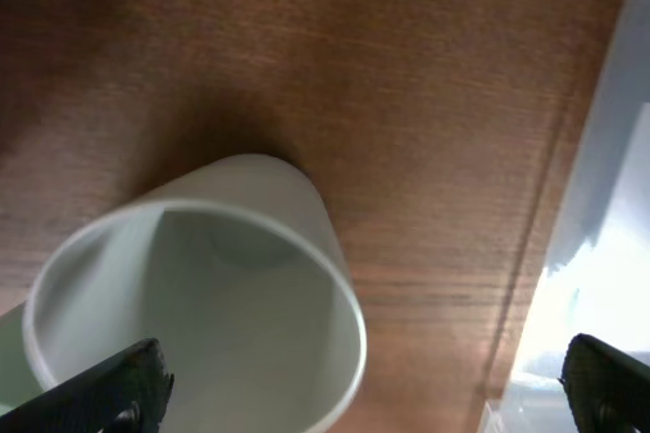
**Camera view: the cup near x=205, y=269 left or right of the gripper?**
left

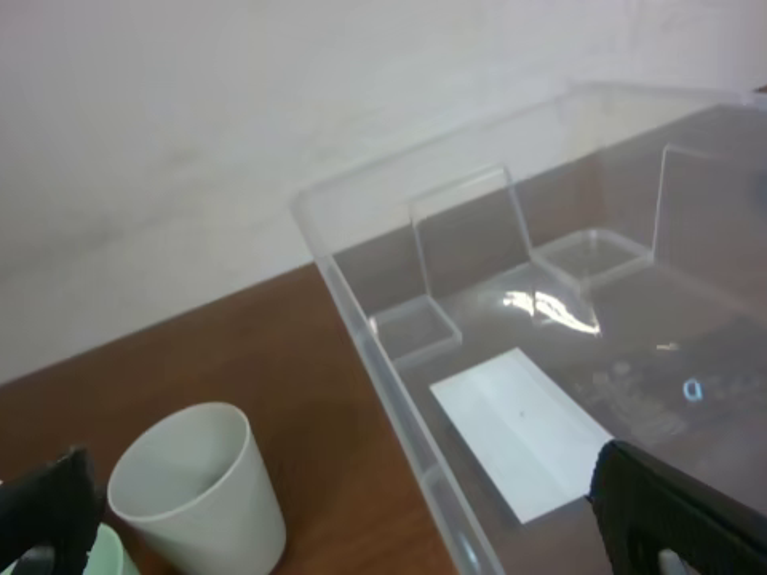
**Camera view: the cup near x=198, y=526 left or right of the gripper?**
left

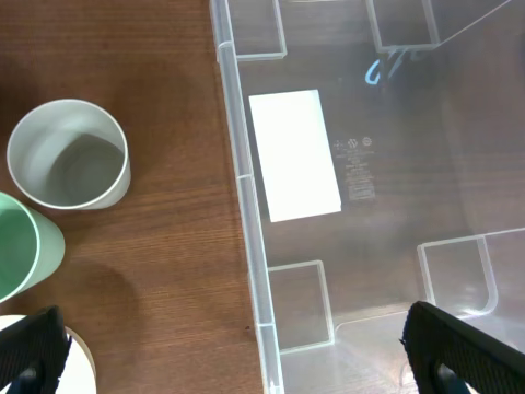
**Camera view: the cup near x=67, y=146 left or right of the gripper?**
left

